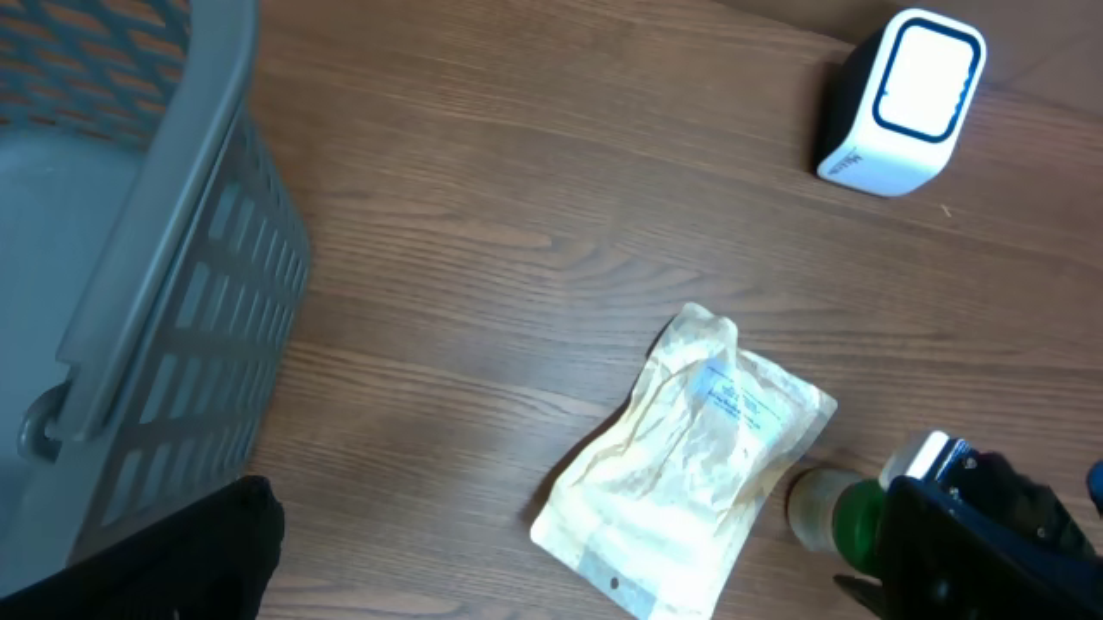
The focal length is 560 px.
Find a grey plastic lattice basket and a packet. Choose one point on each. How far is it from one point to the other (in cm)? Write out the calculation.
Grey plastic lattice basket: at (155, 247), depth ≈ 16.0 cm
Packet: at (657, 500), depth ≈ 41.4 cm
Difference in the image plane ≈ 24.8 cm
Depth difference = 41.4 − 16.0 = 25.4 cm
Distance = √(difference in the image plane² + depth difference²) = √(24.8² + 25.4²) = 35.5 cm
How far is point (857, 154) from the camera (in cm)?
45.4
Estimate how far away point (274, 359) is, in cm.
37.5
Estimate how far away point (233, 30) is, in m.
0.171
